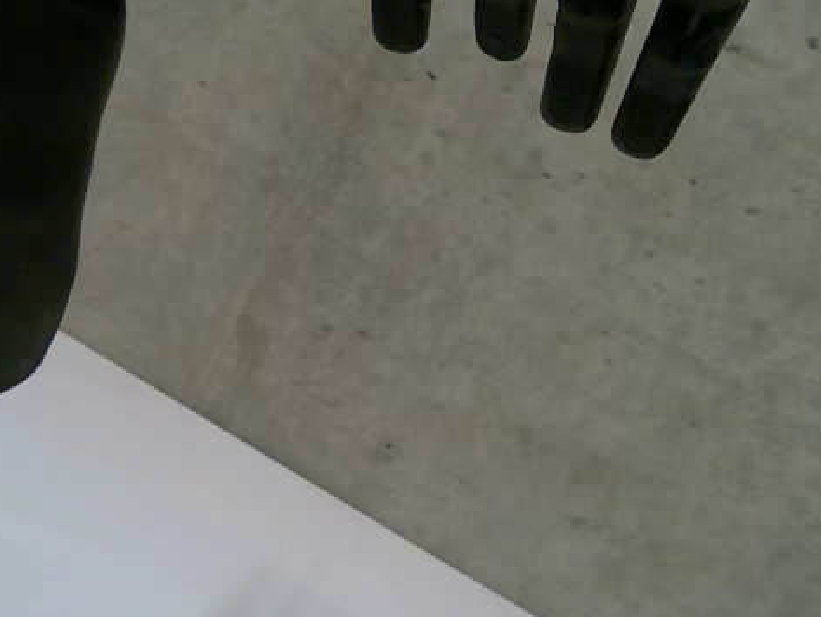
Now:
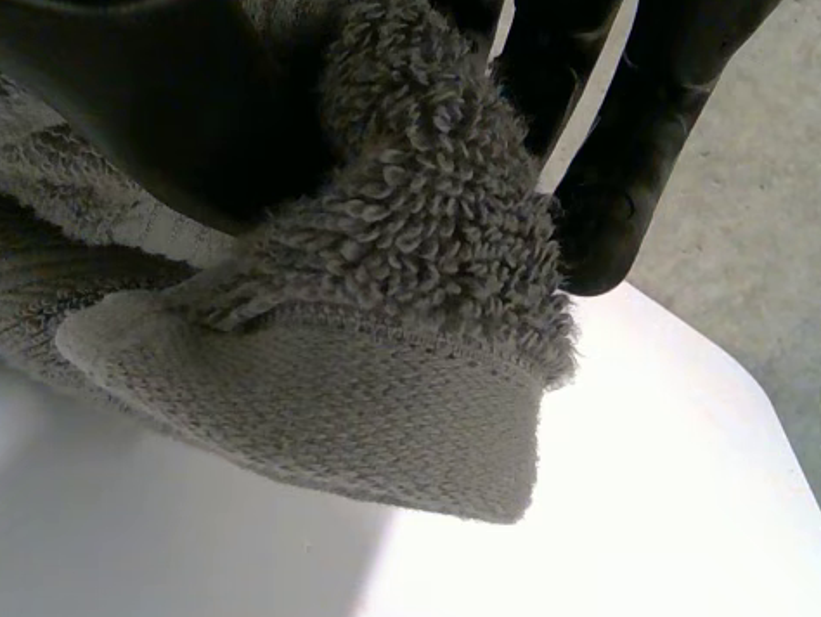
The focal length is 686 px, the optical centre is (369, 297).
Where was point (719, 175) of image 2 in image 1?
[667, 563]
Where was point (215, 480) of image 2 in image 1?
out of view
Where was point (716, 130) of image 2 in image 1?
[656, 526]
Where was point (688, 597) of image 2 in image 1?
out of view
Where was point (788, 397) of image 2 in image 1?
out of view
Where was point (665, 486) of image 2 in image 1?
out of view
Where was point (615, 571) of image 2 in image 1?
out of view
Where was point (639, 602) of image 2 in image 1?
out of view
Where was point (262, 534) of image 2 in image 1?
out of view
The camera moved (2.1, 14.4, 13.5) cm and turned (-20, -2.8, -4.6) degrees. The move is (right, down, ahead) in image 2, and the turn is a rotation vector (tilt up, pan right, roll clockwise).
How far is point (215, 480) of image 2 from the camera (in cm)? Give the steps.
Same point in image 1: out of view, so can't triangulate
Depth by eye ≈ 21.6 cm
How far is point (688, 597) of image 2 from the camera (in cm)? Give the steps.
Same point in image 1: out of view, so can't triangulate
Depth by eye ≈ 30.2 cm
